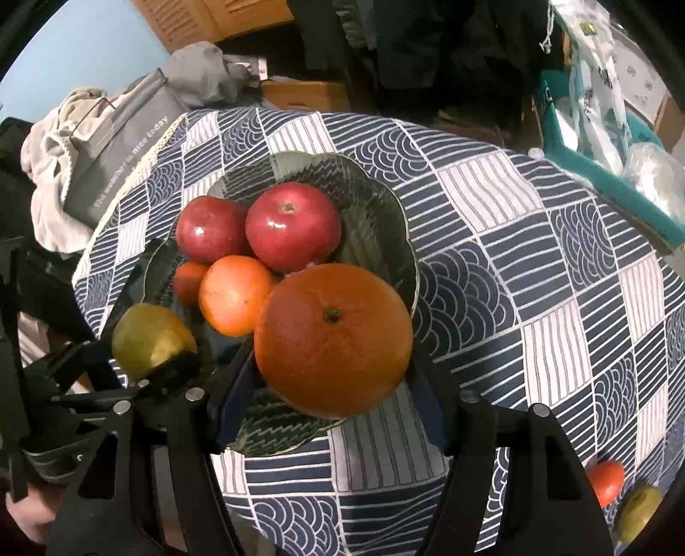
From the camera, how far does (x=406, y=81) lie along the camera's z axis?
1.100 ft

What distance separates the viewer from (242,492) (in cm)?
14.2

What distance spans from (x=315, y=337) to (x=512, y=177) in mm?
212

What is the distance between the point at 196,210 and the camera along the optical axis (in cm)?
19.4

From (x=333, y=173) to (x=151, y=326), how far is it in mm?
185

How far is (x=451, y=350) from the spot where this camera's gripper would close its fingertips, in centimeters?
7.7

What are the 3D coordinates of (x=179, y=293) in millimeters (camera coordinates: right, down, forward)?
(-134, 15, 207)

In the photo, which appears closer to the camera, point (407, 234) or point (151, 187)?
point (407, 234)

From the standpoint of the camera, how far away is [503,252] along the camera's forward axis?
16.1 centimetres

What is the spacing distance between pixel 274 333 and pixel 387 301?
0.137 feet

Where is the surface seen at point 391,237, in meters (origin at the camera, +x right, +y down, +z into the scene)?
(0.040, -0.027, 0.175)

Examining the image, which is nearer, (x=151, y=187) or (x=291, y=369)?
(x=291, y=369)

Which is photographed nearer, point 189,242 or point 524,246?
point 524,246

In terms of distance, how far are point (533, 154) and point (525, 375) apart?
0.312m

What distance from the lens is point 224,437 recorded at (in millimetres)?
65

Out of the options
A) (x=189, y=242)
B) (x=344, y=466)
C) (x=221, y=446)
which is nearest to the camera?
(x=221, y=446)

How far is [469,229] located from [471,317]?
0.068 metres

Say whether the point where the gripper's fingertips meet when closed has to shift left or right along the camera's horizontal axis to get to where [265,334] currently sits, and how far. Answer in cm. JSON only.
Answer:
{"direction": "left", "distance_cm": 2.5}

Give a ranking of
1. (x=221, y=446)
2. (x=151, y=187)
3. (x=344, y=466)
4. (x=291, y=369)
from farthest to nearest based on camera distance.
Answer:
(x=151, y=187), (x=344, y=466), (x=291, y=369), (x=221, y=446)

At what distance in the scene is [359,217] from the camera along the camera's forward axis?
0.213 metres

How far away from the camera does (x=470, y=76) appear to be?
335 mm

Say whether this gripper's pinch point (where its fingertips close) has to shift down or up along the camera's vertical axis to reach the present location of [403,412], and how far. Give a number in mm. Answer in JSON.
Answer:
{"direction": "down", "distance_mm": 47}

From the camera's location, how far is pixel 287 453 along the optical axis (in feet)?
0.518

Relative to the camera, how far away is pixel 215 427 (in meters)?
0.064

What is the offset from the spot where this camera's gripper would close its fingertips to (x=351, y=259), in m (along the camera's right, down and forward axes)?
(0.015, -0.050, 0.080)

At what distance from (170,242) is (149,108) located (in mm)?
368

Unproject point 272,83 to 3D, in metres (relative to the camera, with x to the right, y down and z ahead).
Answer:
(-0.185, -0.604, 0.650)
